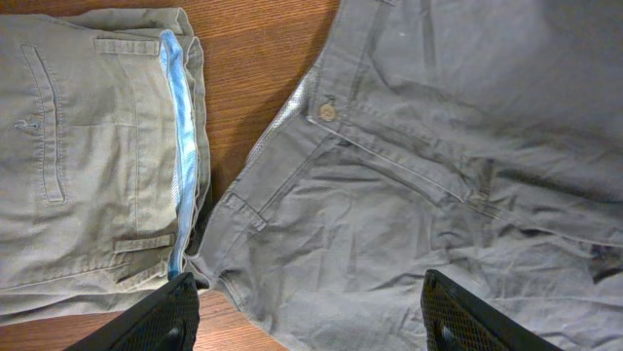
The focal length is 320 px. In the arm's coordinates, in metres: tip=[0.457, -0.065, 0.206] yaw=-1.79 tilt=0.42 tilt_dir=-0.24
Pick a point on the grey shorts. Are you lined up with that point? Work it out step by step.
Grey shorts: at (435, 161)
Where the gripper would land: (310, 203)
Offset right in the picture ≈ 0.122 m
Offset up in the picture ≈ 0.042 m
Picture right, in the arm's axes = (cos(yaw), sin(yaw)) = (cos(-1.79), sin(-1.79)) = (-0.217, -0.976)
Picture up, in the arm's axes = (-sin(yaw), cos(yaw)) = (0.976, -0.217)
Move = offset right × picture right + offset up × picture up = 0.122 × (-0.217, -0.976) + 0.042 × (0.976, -0.217) = (0.015, -0.128) m
Goal = tip + move = (0.457, -0.065) + (0.015, -0.128) = (0.472, -0.193) m
Length of the move = √(0.015² + (-0.128)²) = 0.129 m
Lined up (within 0.02 m)? 0.129 ≥ 0.02, so no
